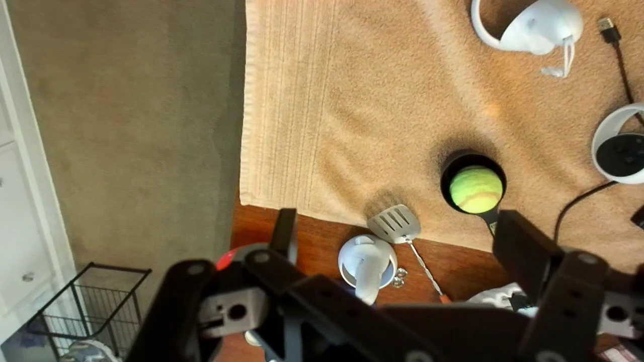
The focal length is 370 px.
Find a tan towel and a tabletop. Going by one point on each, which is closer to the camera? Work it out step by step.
Tan towel: at (378, 110), depth ≈ 48.9 cm
Tabletop: at (322, 242), depth ≈ 59.2 cm
Comparison: 48.9 < 59.2
Closer to the camera: tan towel
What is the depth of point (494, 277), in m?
0.582
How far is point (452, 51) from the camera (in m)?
0.445
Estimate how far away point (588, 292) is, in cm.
9.2
